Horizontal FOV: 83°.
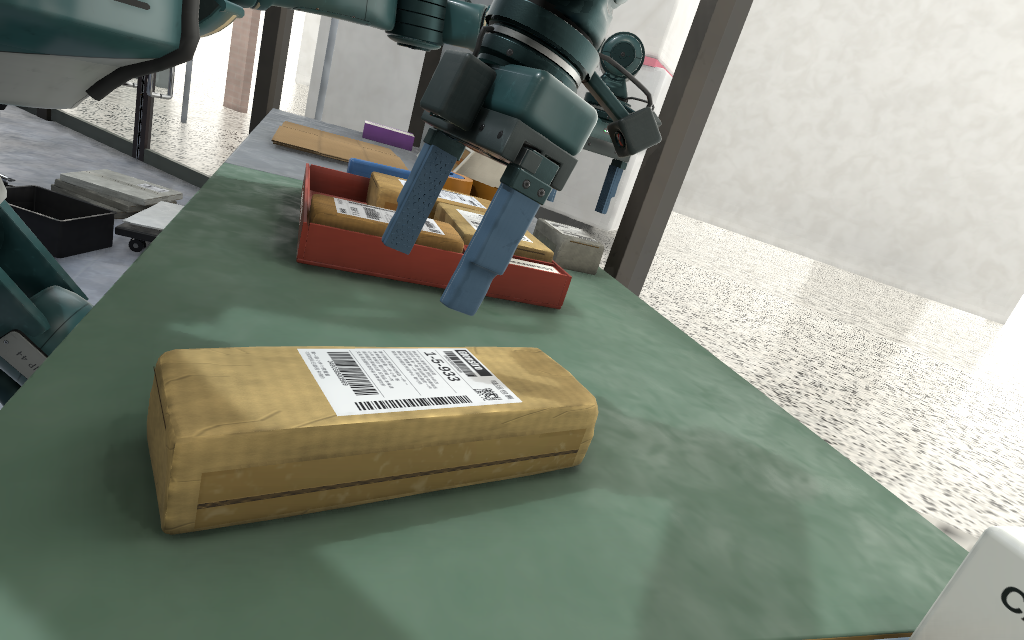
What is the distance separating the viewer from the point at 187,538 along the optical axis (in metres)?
0.24

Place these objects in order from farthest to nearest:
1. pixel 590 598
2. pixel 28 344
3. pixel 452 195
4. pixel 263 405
pixel 452 195 → pixel 28 344 → pixel 590 598 → pixel 263 405

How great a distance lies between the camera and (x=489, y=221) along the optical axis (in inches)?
12.15

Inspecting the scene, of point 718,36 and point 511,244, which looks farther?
point 718,36

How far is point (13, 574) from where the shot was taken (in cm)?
20.3

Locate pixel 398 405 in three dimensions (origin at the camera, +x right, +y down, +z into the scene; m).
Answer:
(-0.055, 0.042, 0.284)

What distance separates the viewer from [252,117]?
3258 millimetres

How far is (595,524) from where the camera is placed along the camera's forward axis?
326 mm

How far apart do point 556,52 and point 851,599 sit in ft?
1.14

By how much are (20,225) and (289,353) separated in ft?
2.01

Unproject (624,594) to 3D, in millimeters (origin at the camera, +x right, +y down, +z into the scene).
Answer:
(54, 133, 281)

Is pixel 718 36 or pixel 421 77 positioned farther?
pixel 421 77

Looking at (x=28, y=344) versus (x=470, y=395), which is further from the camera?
(x=28, y=344)

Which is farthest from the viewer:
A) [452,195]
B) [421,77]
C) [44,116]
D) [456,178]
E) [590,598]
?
[44,116]

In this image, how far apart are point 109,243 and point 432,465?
2669 mm

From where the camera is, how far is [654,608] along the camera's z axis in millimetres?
278

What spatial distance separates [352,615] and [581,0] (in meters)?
0.31

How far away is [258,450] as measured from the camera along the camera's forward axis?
0.787ft

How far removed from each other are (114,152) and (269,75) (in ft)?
4.80

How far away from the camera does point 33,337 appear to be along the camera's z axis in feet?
2.12

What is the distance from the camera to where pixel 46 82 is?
0.45 meters

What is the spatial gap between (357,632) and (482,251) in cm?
18.3

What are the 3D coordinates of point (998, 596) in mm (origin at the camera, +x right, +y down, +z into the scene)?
(212, 120, 253)
